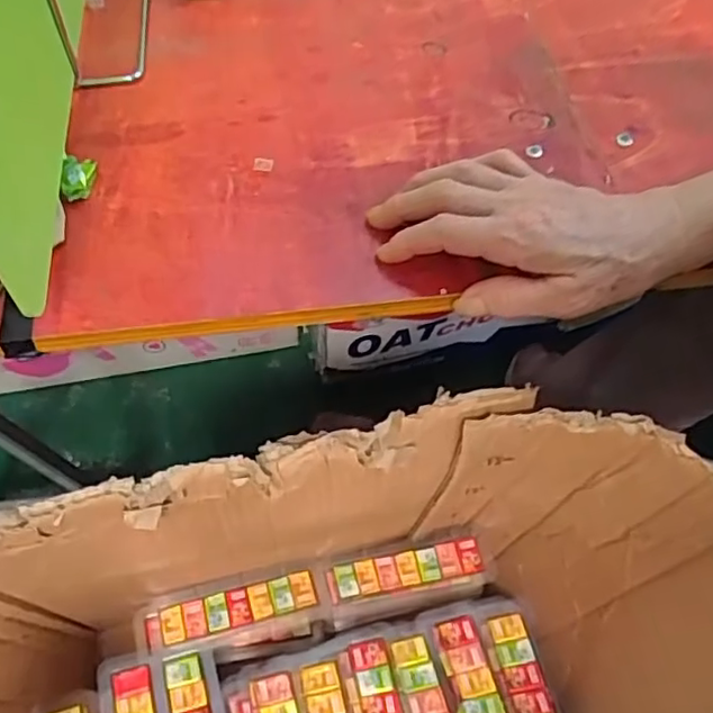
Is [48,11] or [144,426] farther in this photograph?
[144,426]

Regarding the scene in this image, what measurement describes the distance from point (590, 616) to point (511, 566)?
0.088 m

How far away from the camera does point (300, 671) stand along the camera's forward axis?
0.504 metres

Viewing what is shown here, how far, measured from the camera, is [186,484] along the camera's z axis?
0.361m

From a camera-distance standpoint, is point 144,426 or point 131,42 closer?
point 131,42

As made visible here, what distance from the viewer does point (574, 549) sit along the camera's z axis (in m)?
0.498

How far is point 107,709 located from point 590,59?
23.18 inches

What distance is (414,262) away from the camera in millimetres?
383

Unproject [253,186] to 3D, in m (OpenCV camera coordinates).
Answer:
(-0.064, -0.106, 0.414)

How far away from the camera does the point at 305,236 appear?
39.6cm

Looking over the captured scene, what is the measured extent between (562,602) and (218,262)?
354mm

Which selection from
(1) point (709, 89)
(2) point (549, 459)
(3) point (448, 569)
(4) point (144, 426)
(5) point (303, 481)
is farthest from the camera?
(4) point (144, 426)

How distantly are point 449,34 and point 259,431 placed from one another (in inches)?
25.12

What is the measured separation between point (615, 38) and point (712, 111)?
0.087 m

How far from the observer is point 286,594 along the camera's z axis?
53.9 centimetres

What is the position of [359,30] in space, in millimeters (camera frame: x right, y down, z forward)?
(1, -244, 502)

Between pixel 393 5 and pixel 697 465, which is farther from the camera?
pixel 393 5

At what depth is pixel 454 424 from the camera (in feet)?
1.288

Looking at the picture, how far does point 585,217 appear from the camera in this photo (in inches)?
13.99

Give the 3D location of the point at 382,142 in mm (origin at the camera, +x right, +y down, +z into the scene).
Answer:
(16, -139, 440)

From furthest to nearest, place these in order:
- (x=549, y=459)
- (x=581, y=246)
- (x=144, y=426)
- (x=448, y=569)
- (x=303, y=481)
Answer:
(x=144, y=426), (x=448, y=569), (x=549, y=459), (x=303, y=481), (x=581, y=246)

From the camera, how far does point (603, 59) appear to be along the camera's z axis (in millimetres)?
489

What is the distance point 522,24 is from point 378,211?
0.752 ft
